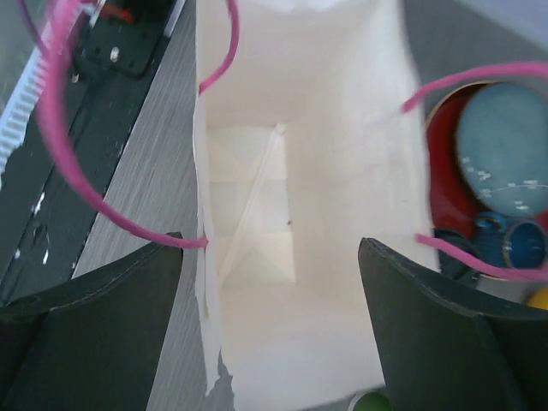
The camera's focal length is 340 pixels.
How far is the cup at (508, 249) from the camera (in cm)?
46.0
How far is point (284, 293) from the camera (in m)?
0.398
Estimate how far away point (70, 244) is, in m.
0.369
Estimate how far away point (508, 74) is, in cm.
55.4
